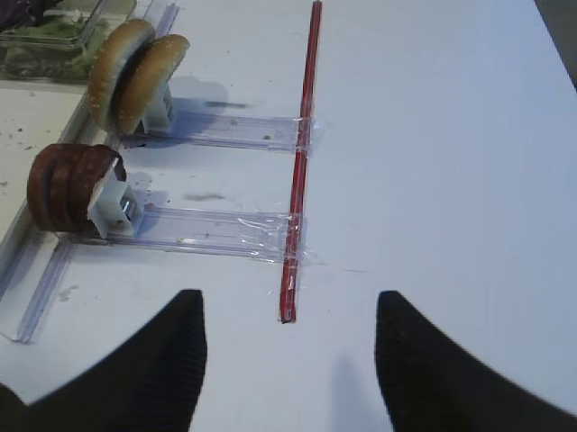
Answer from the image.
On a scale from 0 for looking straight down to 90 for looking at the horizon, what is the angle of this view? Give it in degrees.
About 34 deg.
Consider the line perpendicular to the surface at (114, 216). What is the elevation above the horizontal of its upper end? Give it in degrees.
About 1 deg.
